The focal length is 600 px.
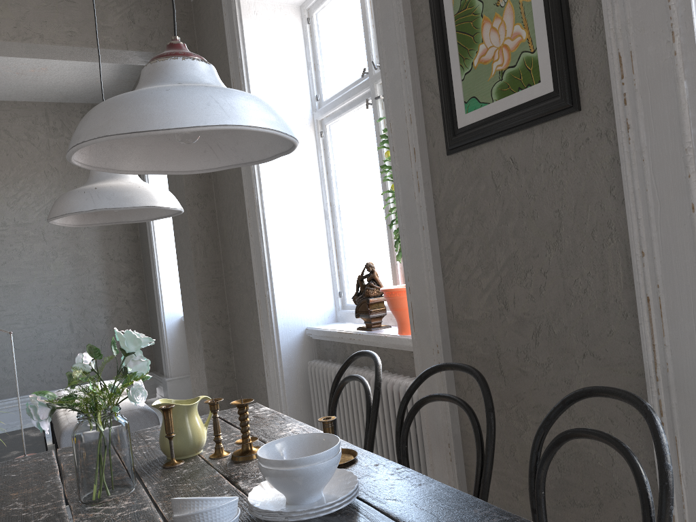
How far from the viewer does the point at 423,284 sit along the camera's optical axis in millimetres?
2044

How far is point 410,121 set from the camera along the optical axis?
79.0 inches

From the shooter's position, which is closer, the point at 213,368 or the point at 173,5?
the point at 173,5

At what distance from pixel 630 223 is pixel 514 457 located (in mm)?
817

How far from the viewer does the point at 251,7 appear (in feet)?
11.0

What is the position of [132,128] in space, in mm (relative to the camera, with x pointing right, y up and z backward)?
(-342, 188, -851)

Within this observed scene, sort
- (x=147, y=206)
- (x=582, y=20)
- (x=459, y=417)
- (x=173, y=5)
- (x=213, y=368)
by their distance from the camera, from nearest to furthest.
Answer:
(x=173, y=5) → (x=582, y=20) → (x=147, y=206) → (x=459, y=417) → (x=213, y=368)

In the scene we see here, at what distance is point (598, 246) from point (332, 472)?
2.66 feet

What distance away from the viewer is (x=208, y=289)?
13.3 feet

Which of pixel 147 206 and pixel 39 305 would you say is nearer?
pixel 147 206

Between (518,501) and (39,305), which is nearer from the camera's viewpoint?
(518,501)

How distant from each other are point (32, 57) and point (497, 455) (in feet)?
12.3

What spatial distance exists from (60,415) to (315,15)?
10.1 feet

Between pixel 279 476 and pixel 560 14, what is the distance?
48.9 inches

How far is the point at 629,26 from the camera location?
4.22 feet

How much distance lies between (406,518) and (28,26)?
148 inches

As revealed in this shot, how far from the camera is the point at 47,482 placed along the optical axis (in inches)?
66.3

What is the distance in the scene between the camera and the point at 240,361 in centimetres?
399

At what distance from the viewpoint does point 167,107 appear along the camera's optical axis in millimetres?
863

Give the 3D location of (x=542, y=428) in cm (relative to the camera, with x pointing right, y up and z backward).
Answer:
(39, -39, -139)

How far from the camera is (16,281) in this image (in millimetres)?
6124

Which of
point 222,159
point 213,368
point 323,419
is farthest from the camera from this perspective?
point 213,368

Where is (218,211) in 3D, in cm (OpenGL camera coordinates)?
(-106, 34, -409)
